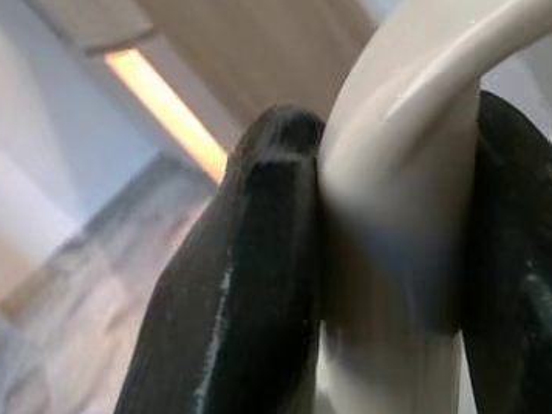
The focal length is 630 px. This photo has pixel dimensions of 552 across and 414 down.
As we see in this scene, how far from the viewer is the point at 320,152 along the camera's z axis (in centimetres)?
7.3

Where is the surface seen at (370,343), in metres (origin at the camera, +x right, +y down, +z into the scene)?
(0.013, 0.018, 0.083)

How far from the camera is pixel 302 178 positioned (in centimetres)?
6.9

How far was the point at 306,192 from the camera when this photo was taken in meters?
0.069

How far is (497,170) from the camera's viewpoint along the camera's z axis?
0.066 metres

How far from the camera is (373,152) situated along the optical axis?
66 mm

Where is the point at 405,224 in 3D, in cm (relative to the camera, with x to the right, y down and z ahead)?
(1.5, 0.2, 7.0)

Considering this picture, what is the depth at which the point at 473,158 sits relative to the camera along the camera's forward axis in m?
0.068

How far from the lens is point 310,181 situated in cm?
7.1

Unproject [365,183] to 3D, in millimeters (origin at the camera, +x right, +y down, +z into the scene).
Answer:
(10, -3, 69)

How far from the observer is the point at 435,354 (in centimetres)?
8.4

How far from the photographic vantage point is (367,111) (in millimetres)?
66
